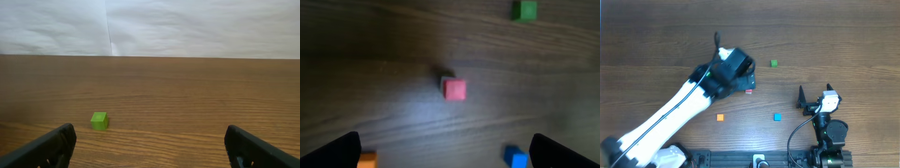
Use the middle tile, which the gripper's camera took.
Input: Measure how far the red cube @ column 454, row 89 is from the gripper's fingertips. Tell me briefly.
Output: About 0.148m from the red cube @ column 454, row 89.
